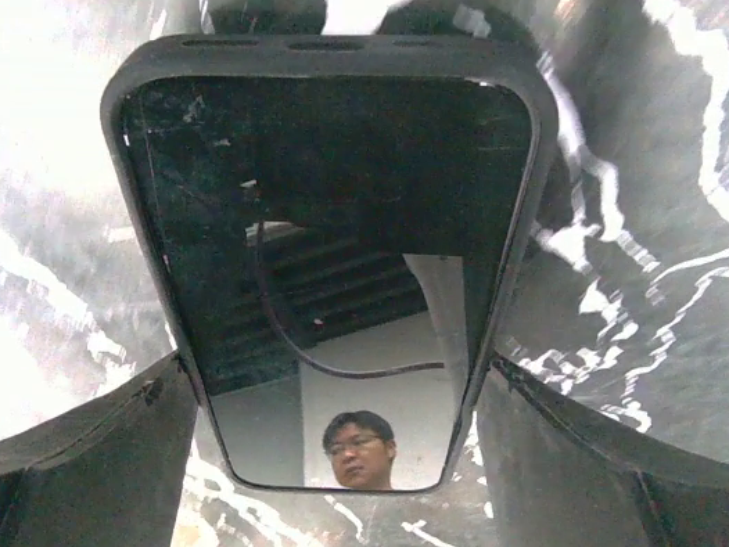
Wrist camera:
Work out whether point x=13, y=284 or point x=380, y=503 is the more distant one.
It's point x=380, y=503.
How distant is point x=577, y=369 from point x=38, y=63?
14.7 centimetres
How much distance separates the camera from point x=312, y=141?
Its depth is about 9.1 centimetres.
